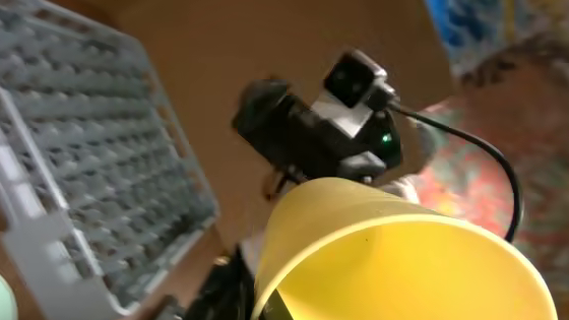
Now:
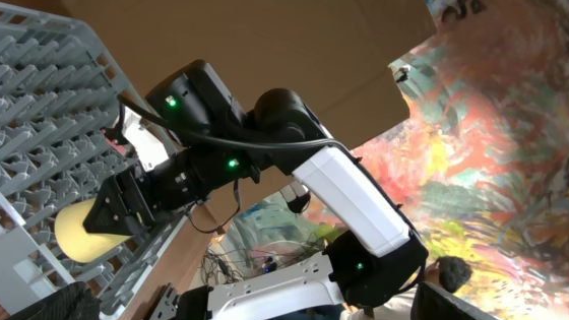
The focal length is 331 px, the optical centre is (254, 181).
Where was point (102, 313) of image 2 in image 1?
[116, 305]
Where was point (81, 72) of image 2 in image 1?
[129, 83]
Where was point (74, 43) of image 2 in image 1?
[126, 57]
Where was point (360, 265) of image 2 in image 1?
moved
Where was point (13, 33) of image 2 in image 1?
[78, 40]
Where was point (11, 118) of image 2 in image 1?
[63, 113]
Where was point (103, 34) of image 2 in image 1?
[148, 53]
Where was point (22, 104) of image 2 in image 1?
[76, 102]
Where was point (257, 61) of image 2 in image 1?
hidden
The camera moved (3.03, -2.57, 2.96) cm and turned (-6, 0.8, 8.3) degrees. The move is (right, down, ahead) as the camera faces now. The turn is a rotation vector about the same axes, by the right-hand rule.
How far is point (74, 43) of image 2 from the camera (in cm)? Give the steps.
Same point in image 1: (126, 57)
Lens distortion: small
Corrected for the turn = (126, 57) rotated by (6, -0.8, -8.3) degrees = (95, 37)
Disparity in x = 95 − 74 = 21 px
Pixels from centre = 95 − 254 = -159 px
Depth = (focal length × move right − pixels from centre × move ahead) / disparity = (331 × 3.03 − (-159) × 2.96) / 21 = (1002.93 − (-470.64)) / 21 = 1473.57 / 21 = 70.2 cm
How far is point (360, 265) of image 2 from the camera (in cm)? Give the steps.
Same point in image 1: it moved, so can't triangulate
Depth ≈ 42.7 cm
